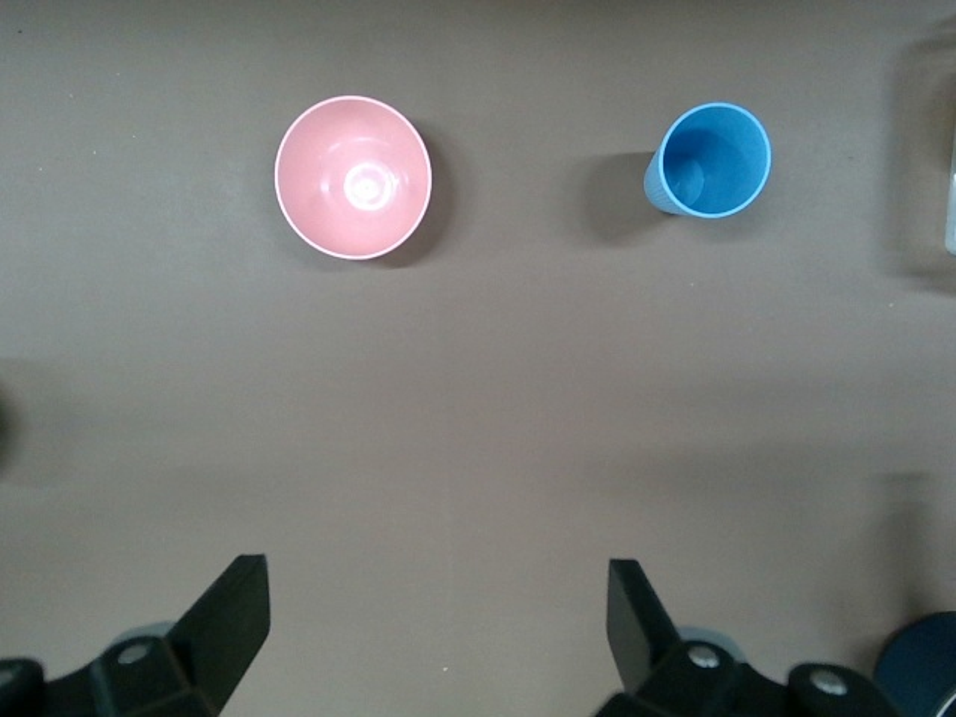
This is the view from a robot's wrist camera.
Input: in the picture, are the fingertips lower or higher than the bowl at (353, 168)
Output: lower
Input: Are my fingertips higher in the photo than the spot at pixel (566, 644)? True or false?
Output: true
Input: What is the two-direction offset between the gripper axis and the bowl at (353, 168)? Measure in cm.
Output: left 10.4 centimetres, up 19.3 centimetres
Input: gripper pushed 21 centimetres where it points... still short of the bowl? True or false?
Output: true
